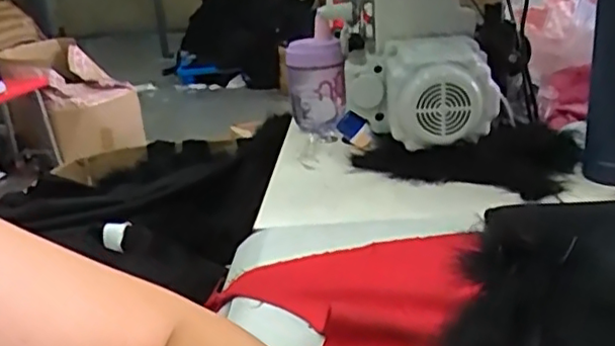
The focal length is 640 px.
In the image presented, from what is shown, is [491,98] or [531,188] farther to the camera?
[491,98]

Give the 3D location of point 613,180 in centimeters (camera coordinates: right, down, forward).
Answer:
(31.3, 0.8, 65.7)

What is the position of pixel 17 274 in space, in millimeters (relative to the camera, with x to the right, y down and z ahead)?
(-126, 44, 278)

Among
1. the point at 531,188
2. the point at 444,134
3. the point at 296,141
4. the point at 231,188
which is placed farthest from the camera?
the point at 231,188

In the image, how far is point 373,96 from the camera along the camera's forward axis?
2.568 feet

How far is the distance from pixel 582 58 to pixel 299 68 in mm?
393

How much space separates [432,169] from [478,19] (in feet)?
0.744

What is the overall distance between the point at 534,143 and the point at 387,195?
19.0 centimetres

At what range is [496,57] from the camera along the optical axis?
794 mm

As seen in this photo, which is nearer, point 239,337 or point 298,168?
point 239,337

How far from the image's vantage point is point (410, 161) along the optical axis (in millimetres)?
727

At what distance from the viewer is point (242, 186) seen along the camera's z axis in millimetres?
1302

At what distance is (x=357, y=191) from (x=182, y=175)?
2.463ft

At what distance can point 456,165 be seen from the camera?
2.284 ft

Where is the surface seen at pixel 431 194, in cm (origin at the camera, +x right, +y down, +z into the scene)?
(13.1, 2.3, 67.7)

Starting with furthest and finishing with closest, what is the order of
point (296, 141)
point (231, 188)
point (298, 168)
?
point (231, 188) → point (296, 141) → point (298, 168)

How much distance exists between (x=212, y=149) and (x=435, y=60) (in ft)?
2.926

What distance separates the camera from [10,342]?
267 millimetres

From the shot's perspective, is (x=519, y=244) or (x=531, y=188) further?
(x=531, y=188)

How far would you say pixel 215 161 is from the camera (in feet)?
4.761

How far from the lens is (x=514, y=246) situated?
321mm

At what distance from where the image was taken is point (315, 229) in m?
0.591
